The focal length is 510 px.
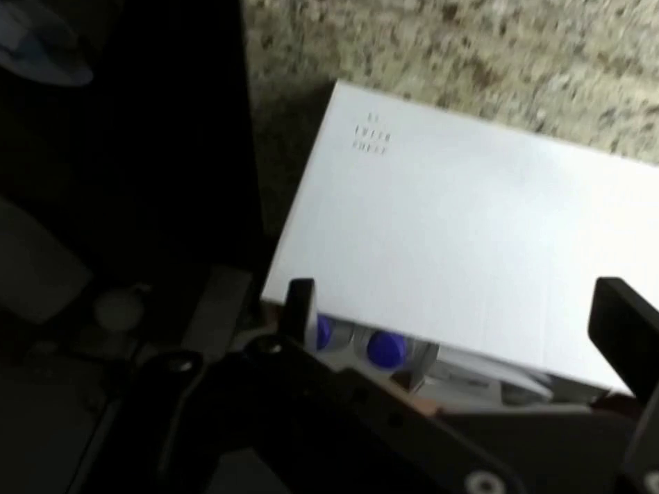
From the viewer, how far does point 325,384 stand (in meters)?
0.095

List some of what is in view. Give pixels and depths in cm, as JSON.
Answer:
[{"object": "cap", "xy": [387, 349], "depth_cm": 46.4}]

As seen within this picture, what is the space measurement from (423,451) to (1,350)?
4.294 m

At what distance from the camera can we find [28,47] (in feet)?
5.701

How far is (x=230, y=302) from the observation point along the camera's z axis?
3.517 m

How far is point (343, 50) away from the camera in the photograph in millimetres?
497

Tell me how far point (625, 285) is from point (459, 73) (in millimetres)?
383

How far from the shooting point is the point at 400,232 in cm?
44.7

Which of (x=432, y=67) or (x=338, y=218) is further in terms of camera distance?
(x=432, y=67)

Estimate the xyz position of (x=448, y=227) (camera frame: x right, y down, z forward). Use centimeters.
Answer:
(10.8, -1.7, 45.3)

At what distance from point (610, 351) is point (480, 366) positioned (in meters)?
0.437

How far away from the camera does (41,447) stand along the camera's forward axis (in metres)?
3.552

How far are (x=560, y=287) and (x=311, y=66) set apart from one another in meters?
0.326

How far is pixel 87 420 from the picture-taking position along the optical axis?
358.2 cm

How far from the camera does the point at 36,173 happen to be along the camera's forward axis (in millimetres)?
1707

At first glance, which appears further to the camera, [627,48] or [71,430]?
[71,430]

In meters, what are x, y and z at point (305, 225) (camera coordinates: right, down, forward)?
(-0.020, -0.019, 0.447)

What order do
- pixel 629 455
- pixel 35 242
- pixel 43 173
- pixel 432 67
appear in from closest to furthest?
1. pixel 629 455
2. pixel 432 67
3. pixel 43 173
4. pixel 35 242
